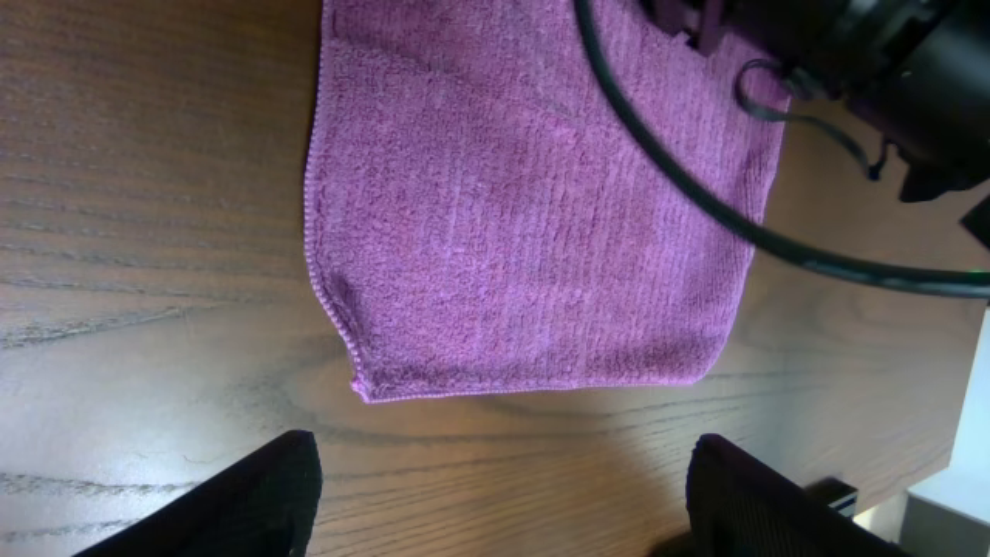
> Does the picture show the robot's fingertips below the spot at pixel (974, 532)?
No.
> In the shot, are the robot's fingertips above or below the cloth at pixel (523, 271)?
The robot's fingertips appear below the cloth at pixel (523, 271) in the shot.
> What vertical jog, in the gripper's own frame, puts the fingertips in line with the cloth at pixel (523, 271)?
You'd move 1.6 in down.
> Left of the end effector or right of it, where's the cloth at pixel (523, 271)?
I'd say right.
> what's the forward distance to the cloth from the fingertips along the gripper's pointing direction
6.7 in forward.
